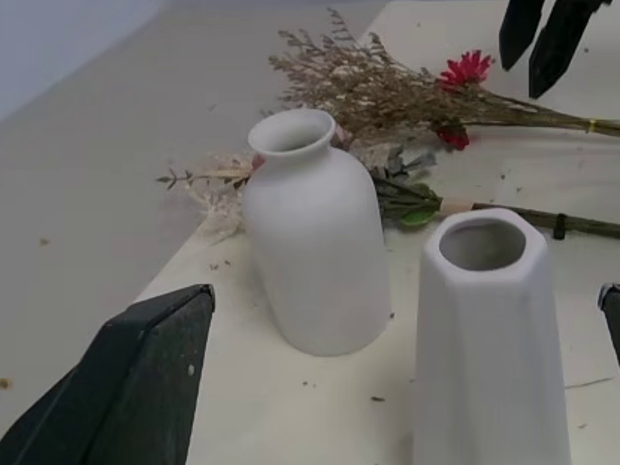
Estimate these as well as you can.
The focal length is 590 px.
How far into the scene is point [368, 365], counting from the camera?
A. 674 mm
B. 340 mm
B
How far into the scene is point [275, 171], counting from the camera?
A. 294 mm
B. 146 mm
A
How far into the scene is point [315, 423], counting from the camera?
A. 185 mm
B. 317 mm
B
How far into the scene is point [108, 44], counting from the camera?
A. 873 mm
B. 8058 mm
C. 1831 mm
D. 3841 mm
A
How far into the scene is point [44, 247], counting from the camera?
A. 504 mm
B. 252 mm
A
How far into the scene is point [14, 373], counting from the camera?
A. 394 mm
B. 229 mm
A
